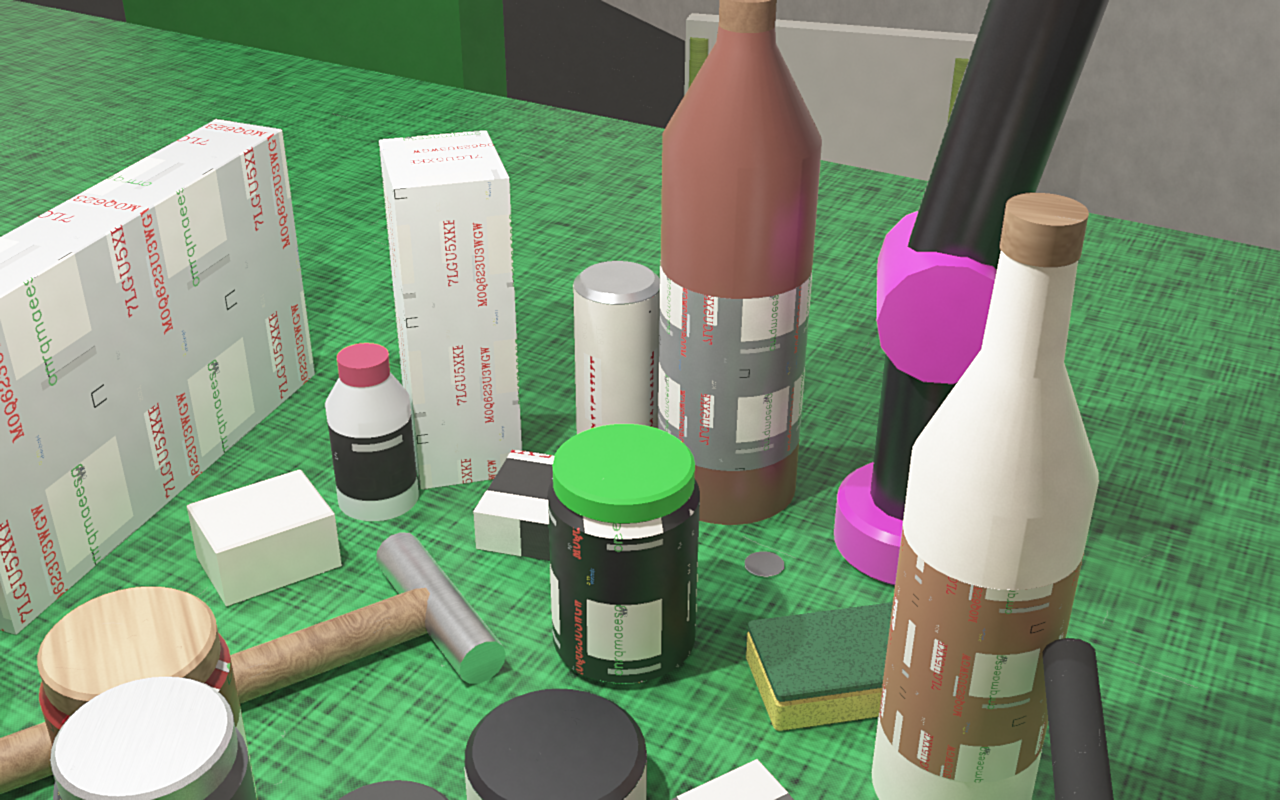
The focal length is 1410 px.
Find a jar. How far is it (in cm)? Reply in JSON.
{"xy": [623, 552], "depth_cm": 68.8}
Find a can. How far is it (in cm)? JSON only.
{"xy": [617, 345], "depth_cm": 84.4}
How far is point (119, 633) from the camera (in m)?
0.58
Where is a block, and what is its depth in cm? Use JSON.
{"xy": [264, 536], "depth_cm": 78.4}
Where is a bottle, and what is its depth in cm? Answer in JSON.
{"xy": [738, 269], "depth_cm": 77.1}
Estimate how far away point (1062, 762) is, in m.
0.55
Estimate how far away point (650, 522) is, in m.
0.69
